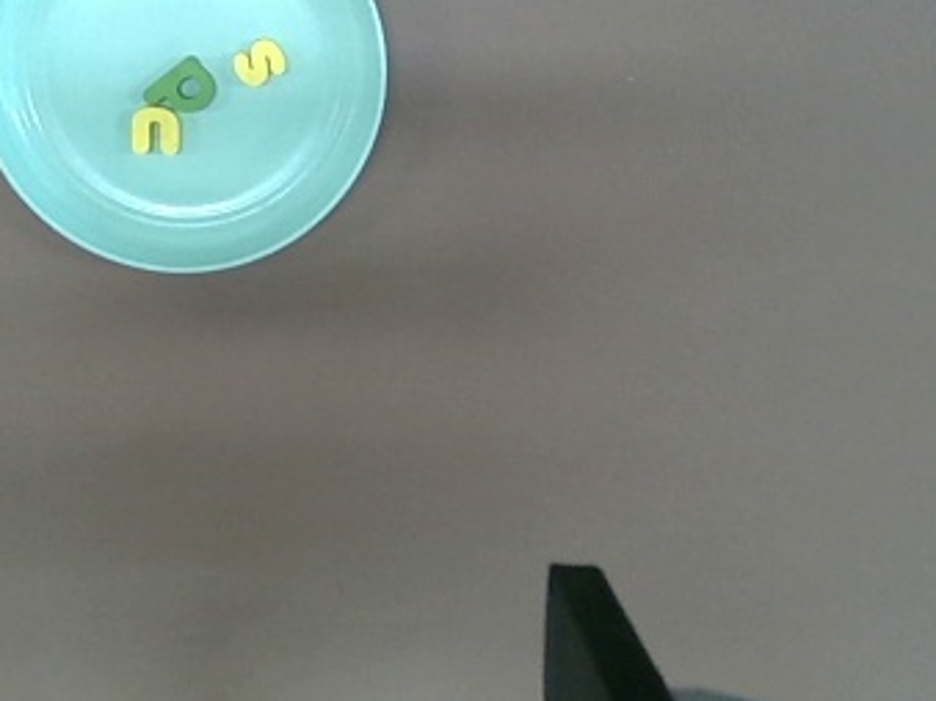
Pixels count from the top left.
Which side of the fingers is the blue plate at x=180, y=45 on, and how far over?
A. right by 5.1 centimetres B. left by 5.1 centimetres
B. left by 5.1 centimetres
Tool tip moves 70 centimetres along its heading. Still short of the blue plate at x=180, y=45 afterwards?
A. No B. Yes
A. No
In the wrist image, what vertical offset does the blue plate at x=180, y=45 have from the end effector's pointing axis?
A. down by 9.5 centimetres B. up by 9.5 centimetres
B. up by 9.5 centimetres
